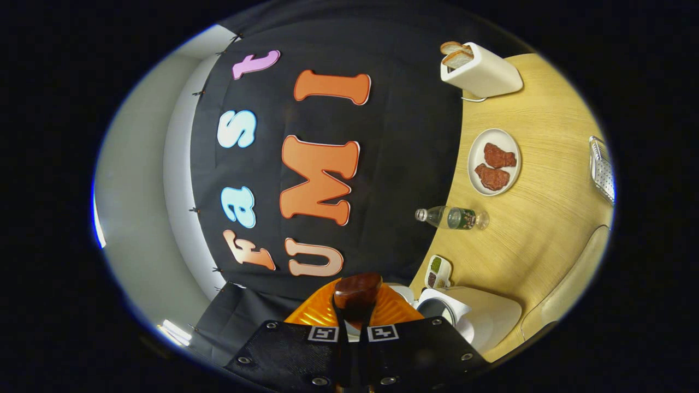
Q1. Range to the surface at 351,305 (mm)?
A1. Approx. 85 mm

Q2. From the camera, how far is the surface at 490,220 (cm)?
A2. Approx. 37.7 cm

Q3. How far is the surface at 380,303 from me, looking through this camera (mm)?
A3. Approx. 86 mm

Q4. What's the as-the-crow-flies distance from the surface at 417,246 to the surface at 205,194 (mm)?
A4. Approx. 1192 mm

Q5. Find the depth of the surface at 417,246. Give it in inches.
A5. Approx. 31.2 in

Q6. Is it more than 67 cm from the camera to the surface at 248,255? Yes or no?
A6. Yes

